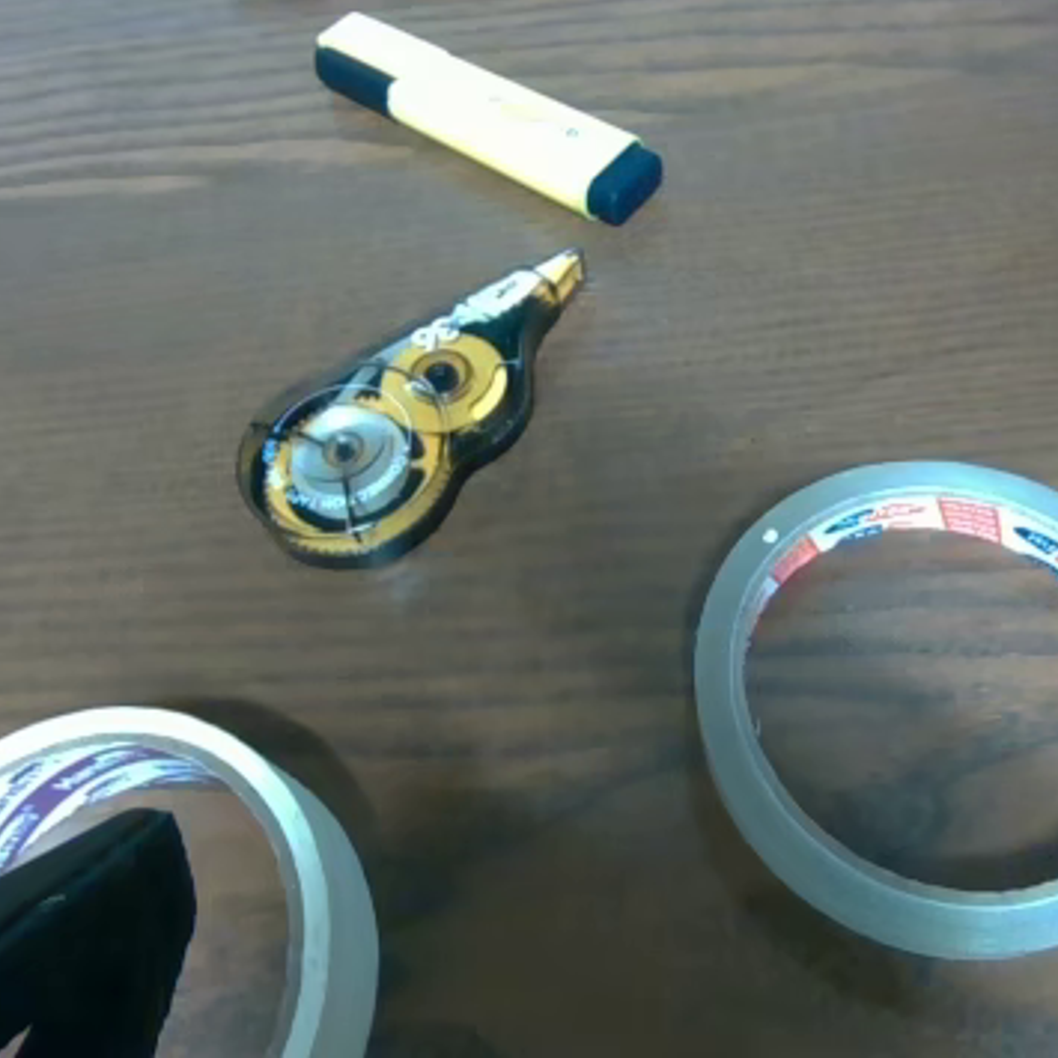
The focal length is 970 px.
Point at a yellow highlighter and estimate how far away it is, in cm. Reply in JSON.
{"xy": [537, 138], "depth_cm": 25.9}
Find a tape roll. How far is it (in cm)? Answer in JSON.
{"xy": [949, 496], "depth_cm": 20.0}
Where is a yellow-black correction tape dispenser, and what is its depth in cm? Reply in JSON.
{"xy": [365, 445], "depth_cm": 21.5}
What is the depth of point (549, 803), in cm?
18.4
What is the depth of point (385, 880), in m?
0.18
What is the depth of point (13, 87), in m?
0.31
